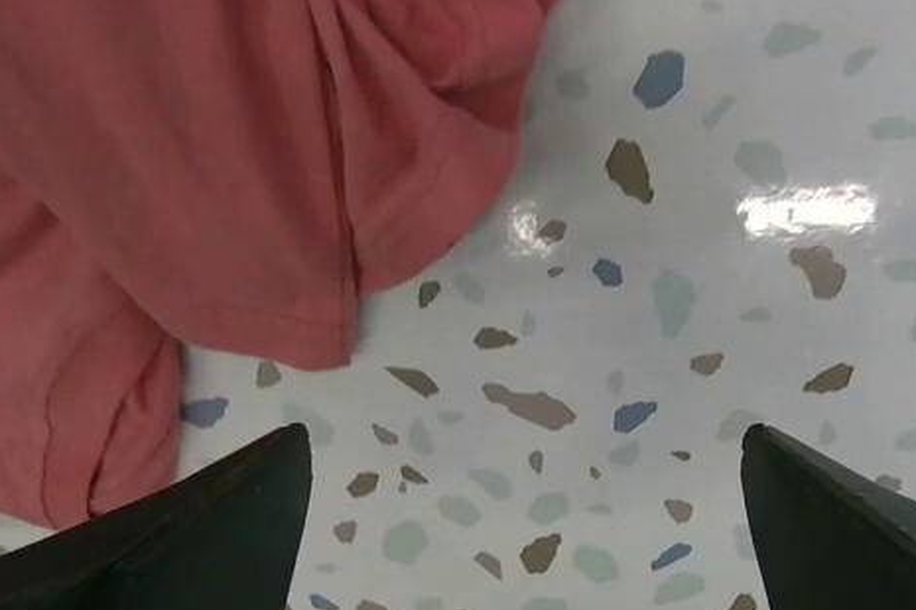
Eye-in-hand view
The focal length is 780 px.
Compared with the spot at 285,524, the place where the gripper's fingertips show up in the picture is higher.
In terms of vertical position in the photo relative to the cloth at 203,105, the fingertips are further down.
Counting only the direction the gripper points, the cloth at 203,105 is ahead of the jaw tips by 0.071 m.
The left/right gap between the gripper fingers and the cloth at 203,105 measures 0.072 m to the left.
